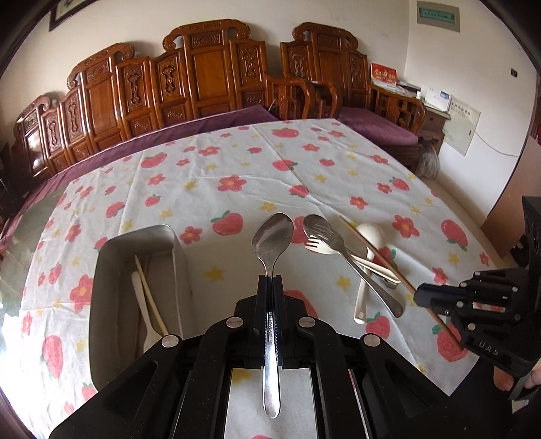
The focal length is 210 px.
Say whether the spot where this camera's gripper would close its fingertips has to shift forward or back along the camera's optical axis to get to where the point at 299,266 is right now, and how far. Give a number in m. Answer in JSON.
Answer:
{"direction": "forward", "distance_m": 0.137}

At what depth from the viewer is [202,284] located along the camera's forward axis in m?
0.249

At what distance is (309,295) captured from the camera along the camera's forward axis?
9.42 inches

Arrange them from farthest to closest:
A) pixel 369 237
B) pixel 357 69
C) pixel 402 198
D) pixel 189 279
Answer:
pixel 357 69
pixel 402 198
pixel 369 237
pixel 189 279

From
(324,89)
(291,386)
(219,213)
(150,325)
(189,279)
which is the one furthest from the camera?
(324,89)

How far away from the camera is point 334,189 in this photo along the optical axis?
0.379m

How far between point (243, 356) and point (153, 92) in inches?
52.89

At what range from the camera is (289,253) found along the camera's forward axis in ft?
0.920

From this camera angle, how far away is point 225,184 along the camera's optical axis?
0.388 metres

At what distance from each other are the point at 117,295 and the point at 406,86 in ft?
6.824

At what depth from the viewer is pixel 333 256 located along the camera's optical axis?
0.276 m

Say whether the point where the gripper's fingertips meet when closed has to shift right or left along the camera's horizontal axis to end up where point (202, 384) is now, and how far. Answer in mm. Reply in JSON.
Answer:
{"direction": "left", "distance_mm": 20}

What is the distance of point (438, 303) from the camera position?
12.7 centimetres

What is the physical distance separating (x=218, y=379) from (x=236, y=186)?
0.359m

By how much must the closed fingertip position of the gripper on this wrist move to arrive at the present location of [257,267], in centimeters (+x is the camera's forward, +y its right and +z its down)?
(13.6, -1.6, 1.5)

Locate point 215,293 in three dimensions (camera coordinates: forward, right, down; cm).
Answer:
(24.1, -6.7, 7.9)

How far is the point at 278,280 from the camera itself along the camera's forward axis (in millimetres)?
114

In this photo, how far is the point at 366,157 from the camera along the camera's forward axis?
18.72 inches

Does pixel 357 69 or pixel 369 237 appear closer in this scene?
pixel 369 237

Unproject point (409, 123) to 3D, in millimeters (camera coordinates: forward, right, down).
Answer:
(988, 901, -690)

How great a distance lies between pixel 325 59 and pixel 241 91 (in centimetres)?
63.7

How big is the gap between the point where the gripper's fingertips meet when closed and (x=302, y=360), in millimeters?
67

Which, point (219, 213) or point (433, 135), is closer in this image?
point (219, 213)

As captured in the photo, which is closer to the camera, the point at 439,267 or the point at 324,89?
the point at 439,267

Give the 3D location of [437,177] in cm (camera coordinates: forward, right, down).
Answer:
(134.5, 147.0, -45.8)

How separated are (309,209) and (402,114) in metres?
1.280

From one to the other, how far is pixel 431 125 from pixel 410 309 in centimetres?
159.0
